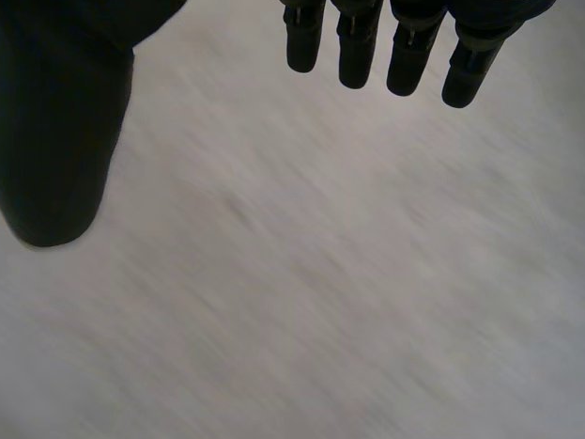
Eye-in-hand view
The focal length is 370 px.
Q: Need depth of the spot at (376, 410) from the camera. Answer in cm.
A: Approximately 59.2 cm.
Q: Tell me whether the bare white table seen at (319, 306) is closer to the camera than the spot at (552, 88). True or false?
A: True.
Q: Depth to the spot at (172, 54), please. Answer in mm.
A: Approximately 611 mm.
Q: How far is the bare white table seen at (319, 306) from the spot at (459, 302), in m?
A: Approximately 0.276 m.
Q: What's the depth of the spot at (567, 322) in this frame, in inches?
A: Approximately 29.5 in.
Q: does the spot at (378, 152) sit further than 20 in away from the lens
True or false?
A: True.
